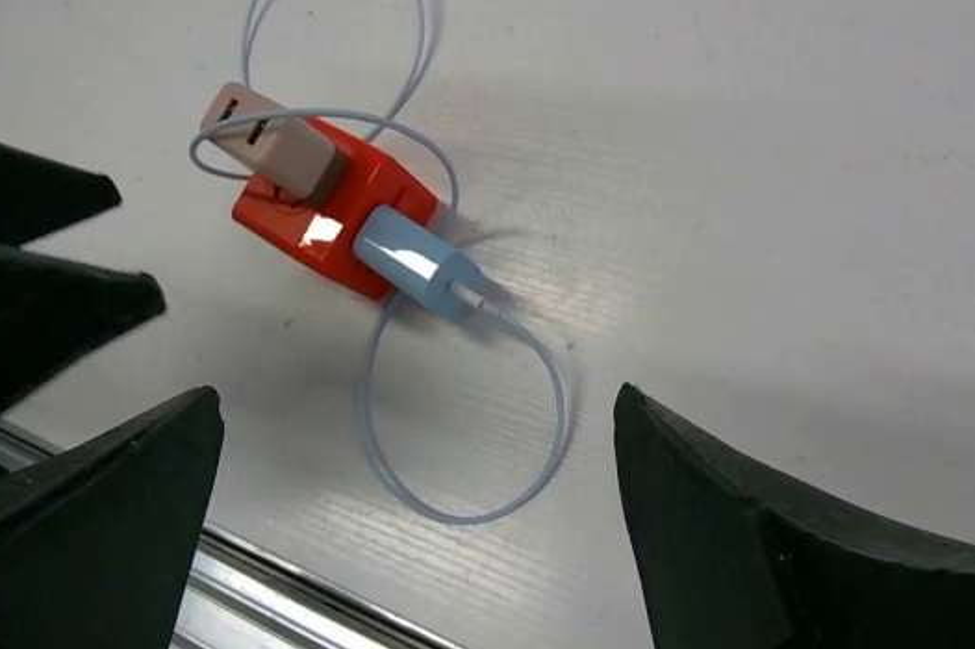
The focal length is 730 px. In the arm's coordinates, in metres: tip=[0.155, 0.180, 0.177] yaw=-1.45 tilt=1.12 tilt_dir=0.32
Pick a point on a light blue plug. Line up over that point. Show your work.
Light blue plug: pixel (414, 258)
Spot straight below the gripper: (592, 441)
Error right in the picture ≈ -0.059 m
Error up in the picture ≈ 0.073 m
Picture right, in the arm's axes = (cos(yaw), sin(yaw)) = (cos(-1.45), sin(-1.45)) = (0.121, -0.993)
Picture up, in the arm's axes = (-sin(yaw), cos(yaw)) = (0.993, 0.121)
Move = error right × picture right + error up × picture up = -0.059 × (0.121, -0.993) + 0.073 × (0.993, 0.121) = (0.065, 0.067) m
New position = tip + move = (0.155, 0.180) + (0.065, 0.067) = (0.220, 0.247) m
Distance to move = √(0.065² + 0.067²) = 0.093 m
Lined up already (within 0.02 m)? 0.093 ≥ 0.02, so no
